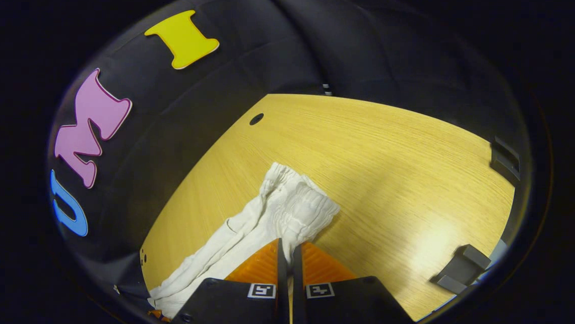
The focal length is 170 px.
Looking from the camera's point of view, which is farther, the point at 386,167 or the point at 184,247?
the point at 184,247

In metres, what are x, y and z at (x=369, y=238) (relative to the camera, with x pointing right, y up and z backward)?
(0.084, -0.087, -0.132)

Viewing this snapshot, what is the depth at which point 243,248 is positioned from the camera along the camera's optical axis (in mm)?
186

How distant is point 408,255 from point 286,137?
30.2 centimetres

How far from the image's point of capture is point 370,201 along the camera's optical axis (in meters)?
0.159

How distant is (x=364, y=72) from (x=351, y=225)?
56.9 centimetres

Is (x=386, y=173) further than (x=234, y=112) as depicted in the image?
No

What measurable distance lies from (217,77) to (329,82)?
433mm

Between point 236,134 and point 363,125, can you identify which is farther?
point 236,134

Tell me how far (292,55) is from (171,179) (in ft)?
2.332

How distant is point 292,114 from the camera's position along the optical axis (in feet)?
1.255

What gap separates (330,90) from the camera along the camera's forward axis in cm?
61.7

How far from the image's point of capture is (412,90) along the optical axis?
0.361 metres

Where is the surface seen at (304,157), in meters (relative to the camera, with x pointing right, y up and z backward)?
(0.028, 0.008, -0.260)

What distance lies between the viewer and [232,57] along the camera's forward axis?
42.4 centimetres

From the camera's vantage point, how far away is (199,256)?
0.202 meters

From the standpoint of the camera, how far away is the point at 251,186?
287 millimetres

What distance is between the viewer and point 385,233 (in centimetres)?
12.5

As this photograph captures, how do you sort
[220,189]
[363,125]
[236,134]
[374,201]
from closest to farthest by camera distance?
[374,201] < [363,125] < [220,189] < [236,134]

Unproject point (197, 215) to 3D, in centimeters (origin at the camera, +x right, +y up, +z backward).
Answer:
(-21.9, -14.3, -32.9)

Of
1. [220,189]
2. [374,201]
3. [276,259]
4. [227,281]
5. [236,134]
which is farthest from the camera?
[236,134]

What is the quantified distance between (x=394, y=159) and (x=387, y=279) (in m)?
0.158

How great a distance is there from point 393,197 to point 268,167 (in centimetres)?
21.3
